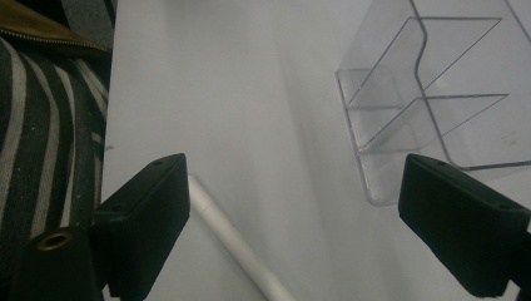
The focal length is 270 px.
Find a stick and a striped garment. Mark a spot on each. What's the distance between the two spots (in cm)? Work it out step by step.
Stick: pixel (231, 242), depth ≈ 17.1 cm
Striped garment: pixel (44, 139), depth ≈ 19.9 cm
Difference in the image plane ≈ 15.6 cm
Depth difference = 19.9 - 17.1 = 2.8 cm
Distance = √(difference in the image plane² + depth difference²) = √(15.6² + 2.8²) = 15.8 cm
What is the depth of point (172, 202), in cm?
8.2
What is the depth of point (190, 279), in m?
0.172
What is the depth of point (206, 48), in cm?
24.4
